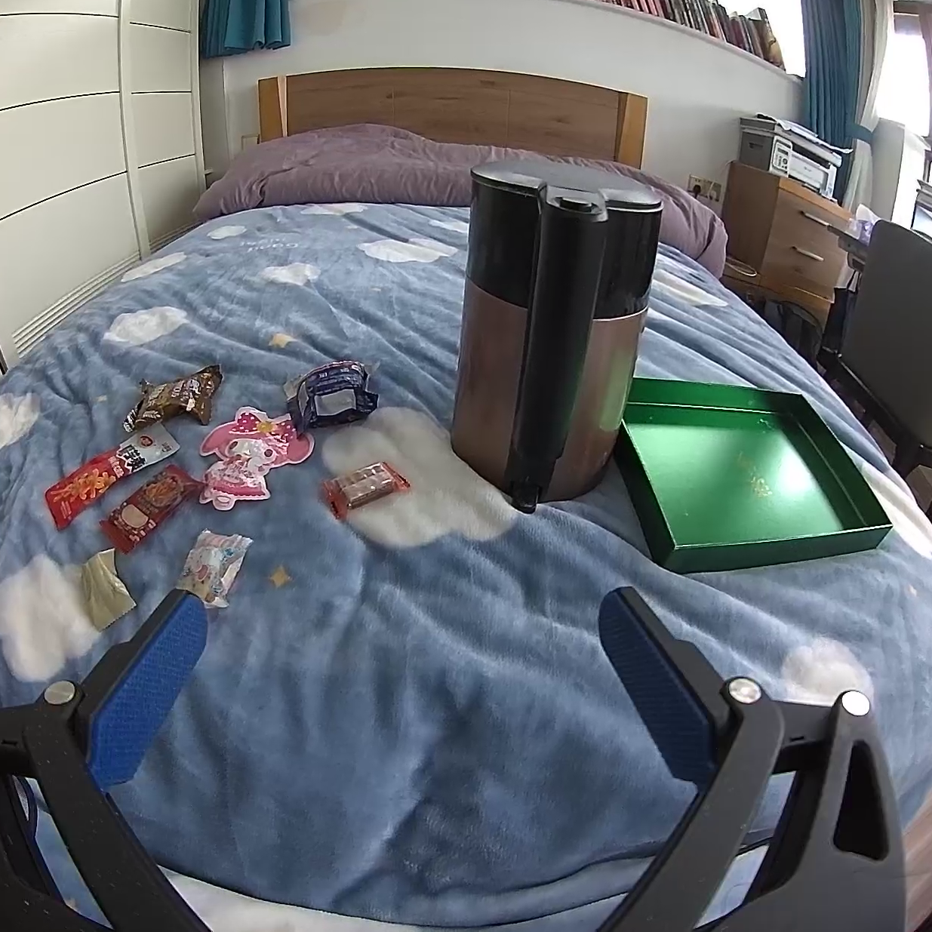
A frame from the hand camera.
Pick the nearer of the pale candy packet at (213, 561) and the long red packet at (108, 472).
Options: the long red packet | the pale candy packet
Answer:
the pale candy packet
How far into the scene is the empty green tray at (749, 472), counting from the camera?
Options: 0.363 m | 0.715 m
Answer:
0.363 m
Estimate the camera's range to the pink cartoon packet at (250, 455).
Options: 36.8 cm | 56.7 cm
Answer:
36.8 cm
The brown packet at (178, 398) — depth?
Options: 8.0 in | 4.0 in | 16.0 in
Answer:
16.0 in
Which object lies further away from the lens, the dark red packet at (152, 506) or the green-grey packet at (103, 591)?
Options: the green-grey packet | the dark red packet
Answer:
the dark red packet
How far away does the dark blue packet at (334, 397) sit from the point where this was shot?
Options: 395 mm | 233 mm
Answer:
395 mm
